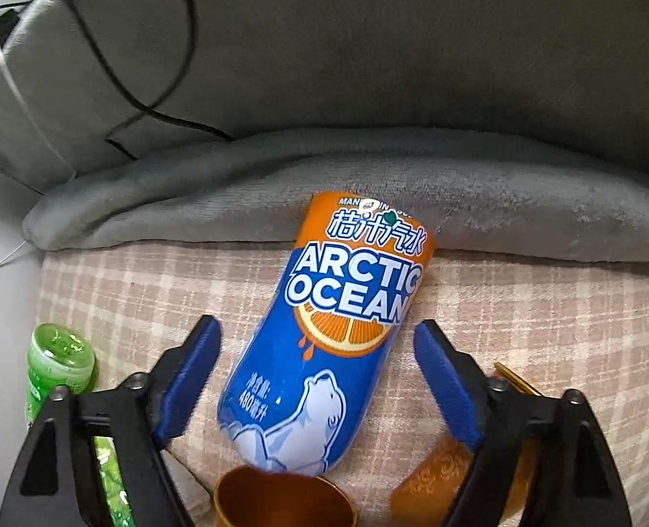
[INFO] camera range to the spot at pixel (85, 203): 18.1 centimeters
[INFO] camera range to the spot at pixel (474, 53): 8.0 centimeters
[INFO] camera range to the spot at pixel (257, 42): 8.9 centimeters
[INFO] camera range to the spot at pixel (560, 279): 12.9 centimeters
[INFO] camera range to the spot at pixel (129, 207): 18.1 centimeters
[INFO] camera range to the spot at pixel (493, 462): 4.8 centimeters
